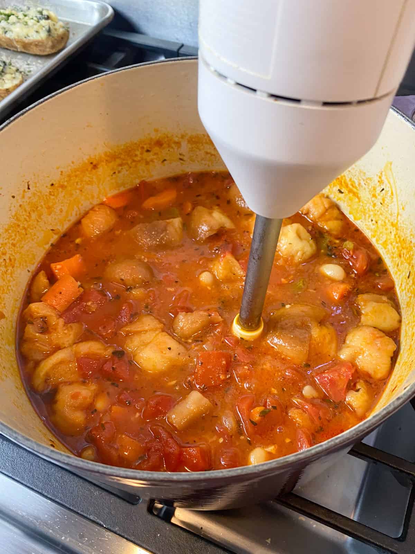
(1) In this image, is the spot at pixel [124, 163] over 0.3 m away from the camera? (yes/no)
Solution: yes
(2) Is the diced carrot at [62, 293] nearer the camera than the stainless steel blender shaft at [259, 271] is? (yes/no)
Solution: no
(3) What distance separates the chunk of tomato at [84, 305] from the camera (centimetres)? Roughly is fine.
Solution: 48
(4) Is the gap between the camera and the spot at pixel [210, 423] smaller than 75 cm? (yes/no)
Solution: yes
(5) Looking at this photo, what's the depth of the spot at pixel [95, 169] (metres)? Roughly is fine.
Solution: 0.54
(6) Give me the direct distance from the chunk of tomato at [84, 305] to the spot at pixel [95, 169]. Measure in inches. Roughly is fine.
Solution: 5
